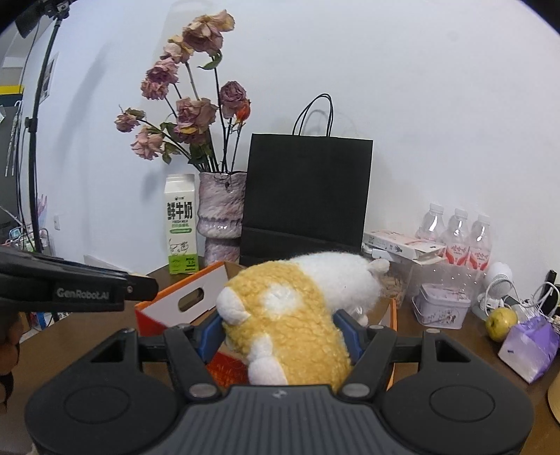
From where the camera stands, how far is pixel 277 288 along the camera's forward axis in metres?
0.127

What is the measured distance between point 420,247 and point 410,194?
164 millimetres

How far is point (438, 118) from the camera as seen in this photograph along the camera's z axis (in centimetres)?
44.3

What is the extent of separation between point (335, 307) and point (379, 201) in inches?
18.68

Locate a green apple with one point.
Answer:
[502,318]

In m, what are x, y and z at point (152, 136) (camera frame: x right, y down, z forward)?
(-0.269, -0.243, 0.460)

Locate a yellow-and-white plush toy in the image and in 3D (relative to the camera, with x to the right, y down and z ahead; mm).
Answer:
(297, 308), at (8, 26, 120)

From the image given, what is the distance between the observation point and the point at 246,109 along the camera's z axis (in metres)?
0.378

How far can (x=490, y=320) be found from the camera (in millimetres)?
378

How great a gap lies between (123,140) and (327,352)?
3.284 feet

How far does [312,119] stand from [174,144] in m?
0.322

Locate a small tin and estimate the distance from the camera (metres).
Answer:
(442, 306), 0.422 metres

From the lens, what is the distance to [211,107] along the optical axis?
1.399ft

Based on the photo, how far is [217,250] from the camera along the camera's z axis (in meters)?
0.596

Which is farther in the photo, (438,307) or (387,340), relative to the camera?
(438,307)

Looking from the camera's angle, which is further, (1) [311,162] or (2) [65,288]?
(1) [311,162]

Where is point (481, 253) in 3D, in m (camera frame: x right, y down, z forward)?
(0.438, 0.002, 0.444)

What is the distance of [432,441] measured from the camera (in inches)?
1.35

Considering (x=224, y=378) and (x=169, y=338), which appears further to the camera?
(x=224, y=378)

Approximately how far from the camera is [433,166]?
1.578ft
